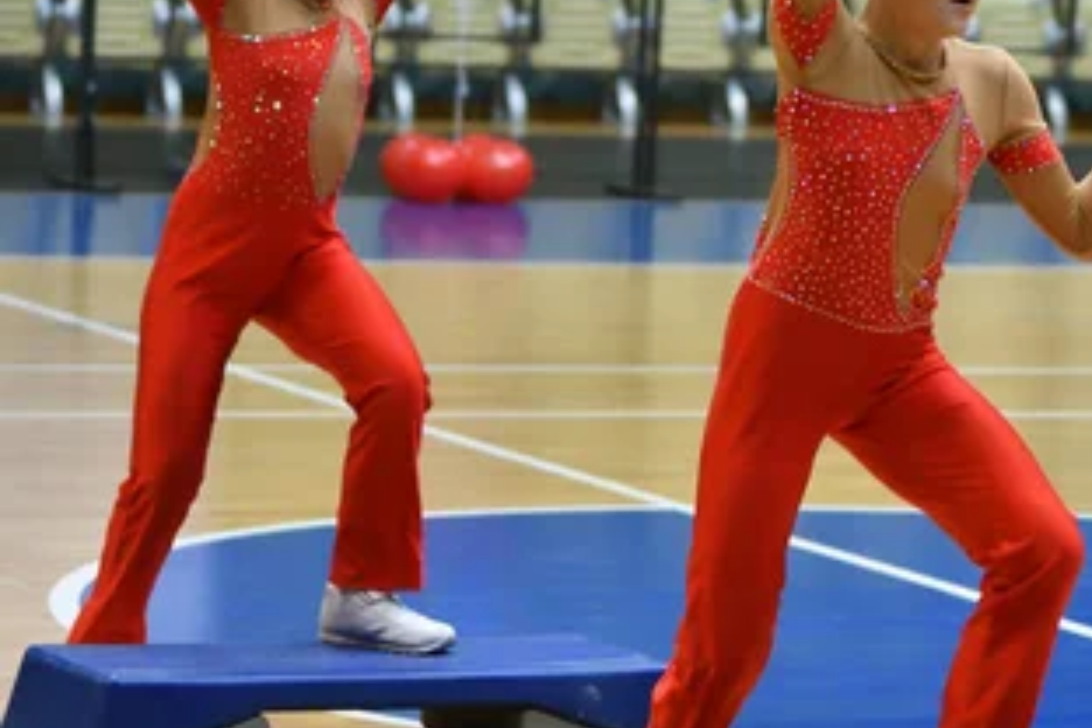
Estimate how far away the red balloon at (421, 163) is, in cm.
1595.3
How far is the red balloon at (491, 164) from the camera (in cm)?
1600.0
